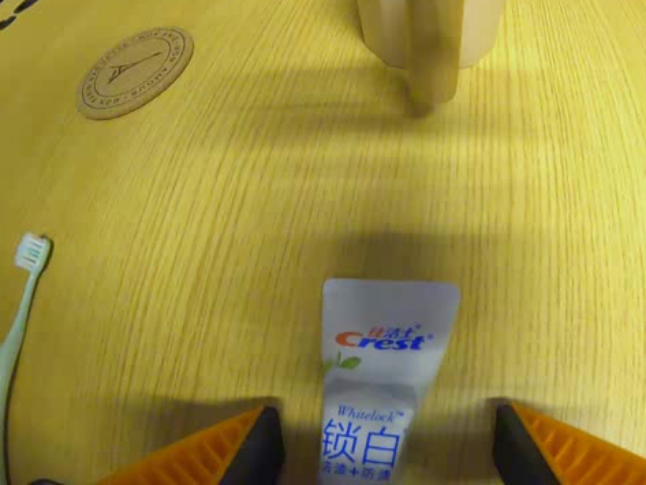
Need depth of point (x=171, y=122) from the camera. About 23.1 centimetres
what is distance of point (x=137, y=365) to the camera About 17.5 centimetres
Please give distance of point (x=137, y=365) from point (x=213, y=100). About 16.2 centimetres
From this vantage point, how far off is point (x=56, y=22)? About 34.4 centimetres
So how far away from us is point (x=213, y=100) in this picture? About 23.2 centimetres
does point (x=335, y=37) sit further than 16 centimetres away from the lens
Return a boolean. True
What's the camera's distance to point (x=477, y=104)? About 19.5 centimetres
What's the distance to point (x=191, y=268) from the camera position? About 18.9 centimetres
